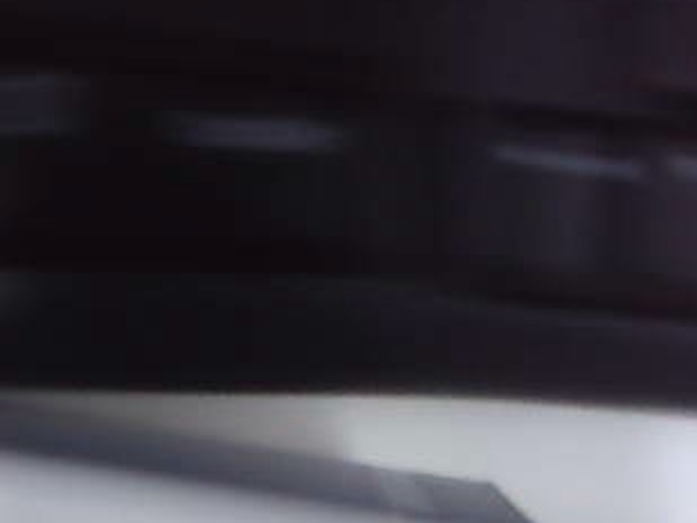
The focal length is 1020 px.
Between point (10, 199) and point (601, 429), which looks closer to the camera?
point (10, 199)

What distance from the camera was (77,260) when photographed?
9.4 cm

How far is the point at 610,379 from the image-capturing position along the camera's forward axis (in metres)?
0.111

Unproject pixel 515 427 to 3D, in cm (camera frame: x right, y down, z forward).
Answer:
(2.0, 2.0, 12.6)

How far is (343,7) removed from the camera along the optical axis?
9.8cm

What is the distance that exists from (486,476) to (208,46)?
62mm

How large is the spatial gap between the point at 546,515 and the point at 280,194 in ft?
0.185

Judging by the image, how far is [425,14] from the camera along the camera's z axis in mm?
99

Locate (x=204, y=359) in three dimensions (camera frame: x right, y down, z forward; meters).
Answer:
(-0.014, 0.010, 0.100)

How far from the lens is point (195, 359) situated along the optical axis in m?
0.100

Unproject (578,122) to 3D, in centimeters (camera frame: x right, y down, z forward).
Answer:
(2.2, -1.3, 10.4)

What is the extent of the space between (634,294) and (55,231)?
0.057 m

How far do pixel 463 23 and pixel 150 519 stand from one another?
55 millimetres

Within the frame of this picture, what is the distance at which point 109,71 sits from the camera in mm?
93

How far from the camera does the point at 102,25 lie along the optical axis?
0.304 ft

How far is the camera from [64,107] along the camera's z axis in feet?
0.304

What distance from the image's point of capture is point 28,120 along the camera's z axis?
0.092 metres

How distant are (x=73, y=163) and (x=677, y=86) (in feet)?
0.193

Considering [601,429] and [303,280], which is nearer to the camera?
[303,280]

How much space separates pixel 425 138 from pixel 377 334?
2.0 centimetres
